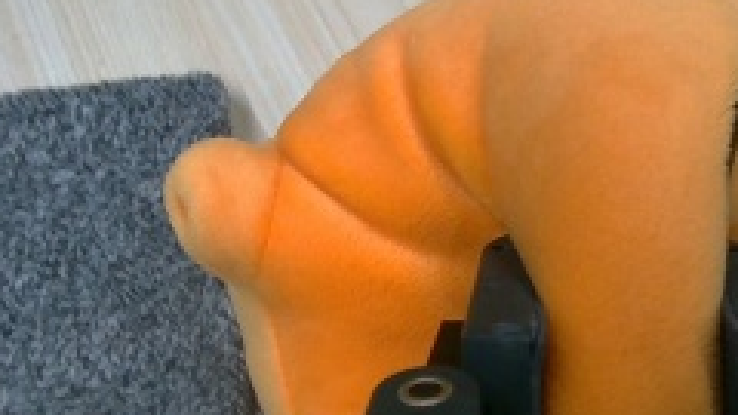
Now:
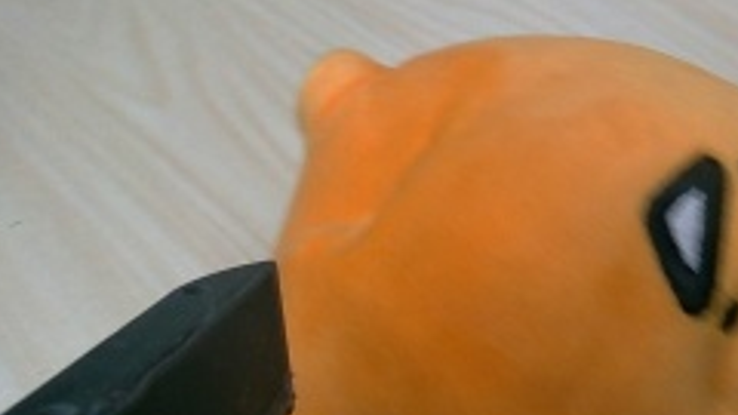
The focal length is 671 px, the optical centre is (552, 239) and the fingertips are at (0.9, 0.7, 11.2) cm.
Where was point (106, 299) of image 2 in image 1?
[173, 14]
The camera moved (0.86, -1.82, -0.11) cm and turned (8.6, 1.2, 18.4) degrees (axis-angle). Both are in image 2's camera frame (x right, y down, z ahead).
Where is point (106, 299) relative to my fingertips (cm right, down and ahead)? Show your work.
In image 1: (173, 14)
Lens distortion: small
Corrected for the turn = (173, 14) rotated by (-8.6, -1.2, -18.4) degrees = (129, 247)
Disparity in y = 247 - 299 = -52 px
Pixels from centre = 247 - 239 = 8 px
Depth = (focal length * move down - pixels from centre * move ahead) / disparity = (671 * (-1.82) - 8 * (-0.11)) / (-52) = (-1221.22 - (-0.88)) / (-52) = -1220.34 / (-52) = 23.5 cm
Right of the camera: about -15.8 cm
Down from the camera: about 2.1 cm
Offset = (right, down, depth) - fingertips = (-15.8, 2.1, 23.5) - (0.9, 0.7, 11.2) = (-16.7, 1.4, 12.3) cm
Is that point where the fingertips would close? no
